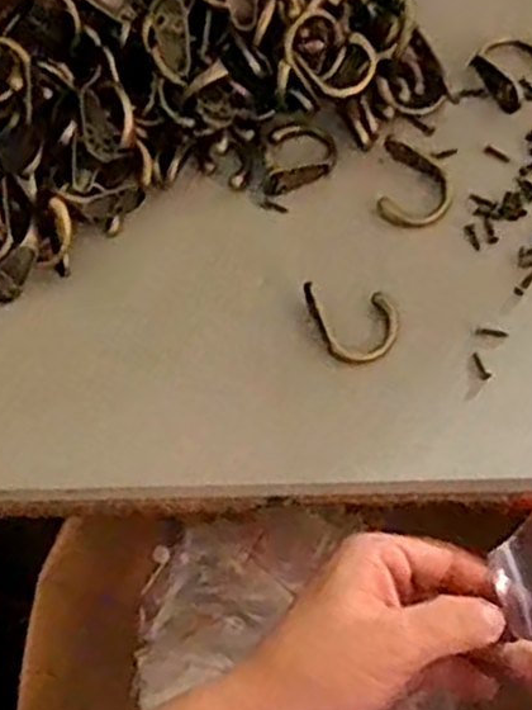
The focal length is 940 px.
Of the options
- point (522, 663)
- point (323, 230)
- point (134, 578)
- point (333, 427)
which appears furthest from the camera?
point (134, 578)

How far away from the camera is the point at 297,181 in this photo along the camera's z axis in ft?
1.53

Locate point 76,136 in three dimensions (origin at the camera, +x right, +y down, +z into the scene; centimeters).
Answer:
(-8.9, -10.2, 44.8)

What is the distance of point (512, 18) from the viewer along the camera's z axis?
1.634 feet

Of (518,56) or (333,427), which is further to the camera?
(518,56)

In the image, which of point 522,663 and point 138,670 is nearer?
point 522,663

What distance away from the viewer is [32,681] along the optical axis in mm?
440

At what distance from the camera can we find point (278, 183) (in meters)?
0.47

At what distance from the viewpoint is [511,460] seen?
1.304 ft

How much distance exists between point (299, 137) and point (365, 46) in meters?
0.06

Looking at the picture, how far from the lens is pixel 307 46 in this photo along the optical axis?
0.47 metres

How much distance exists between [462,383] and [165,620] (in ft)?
0.75

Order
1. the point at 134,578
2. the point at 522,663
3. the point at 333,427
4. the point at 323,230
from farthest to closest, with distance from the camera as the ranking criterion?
the point at 134,578 → the point at 323,230 → the point at 333,427 → the point at 522,663

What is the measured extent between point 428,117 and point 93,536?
264 mm

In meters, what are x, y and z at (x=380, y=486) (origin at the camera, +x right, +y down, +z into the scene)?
(0.049, 0.056, 0.402)

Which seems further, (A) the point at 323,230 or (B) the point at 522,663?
(A) the point at 323,230

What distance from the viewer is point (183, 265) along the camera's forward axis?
1.491 ft

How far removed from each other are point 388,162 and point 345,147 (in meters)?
0.02

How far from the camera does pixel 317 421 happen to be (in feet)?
1.35

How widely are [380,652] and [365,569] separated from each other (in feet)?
0.11

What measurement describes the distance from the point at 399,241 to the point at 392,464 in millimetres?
109

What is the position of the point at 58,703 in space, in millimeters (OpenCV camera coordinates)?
(-102, 172, 454)

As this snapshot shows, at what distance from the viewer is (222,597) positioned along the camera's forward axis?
532 mm
